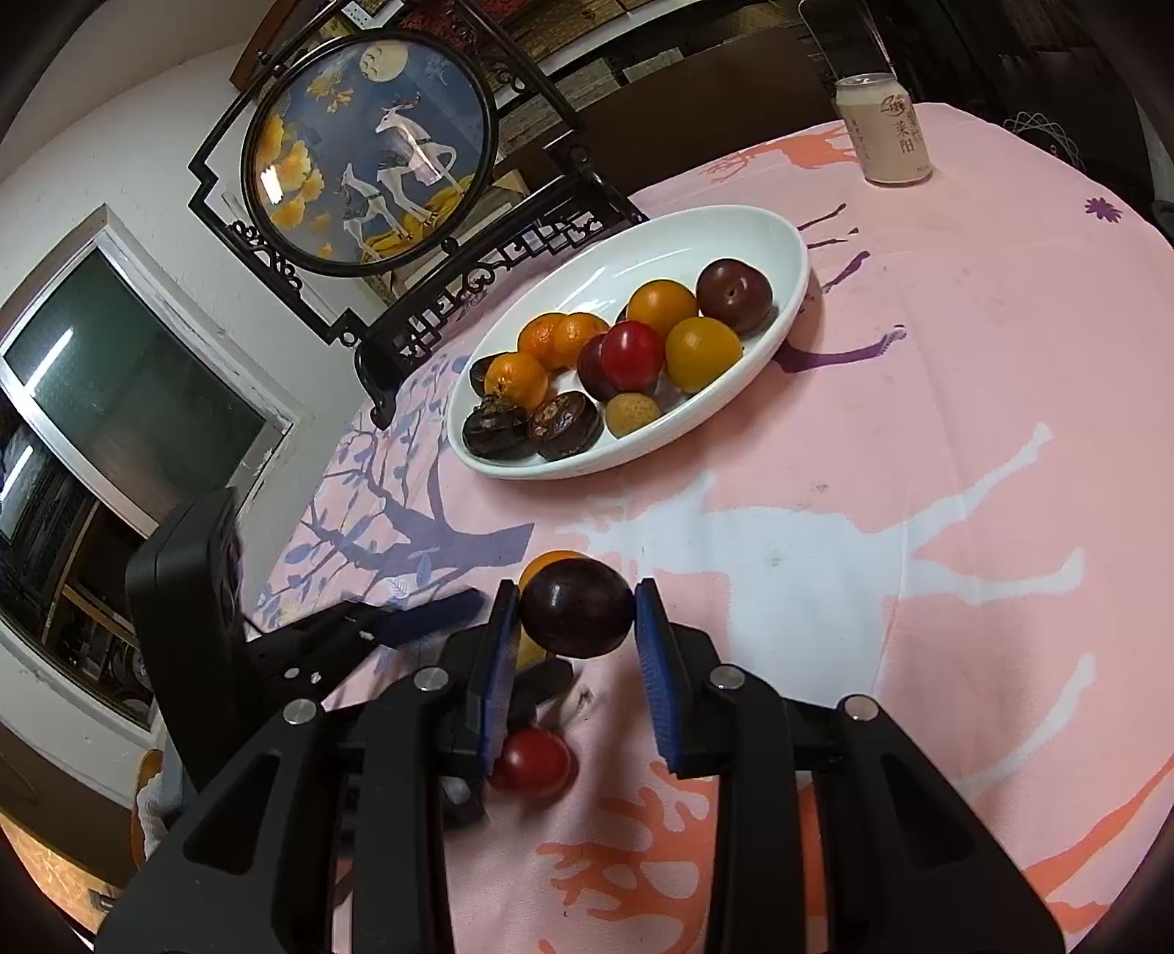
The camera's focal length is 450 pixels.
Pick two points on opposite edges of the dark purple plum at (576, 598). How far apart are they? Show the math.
True size ≈ 2.8 cm
Edge pixels: (576, 555), (576, 658)
Apparent size = 658 - 555 = 103 px
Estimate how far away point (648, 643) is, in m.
0.099
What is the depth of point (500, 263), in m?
0.471
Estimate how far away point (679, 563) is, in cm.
17.3
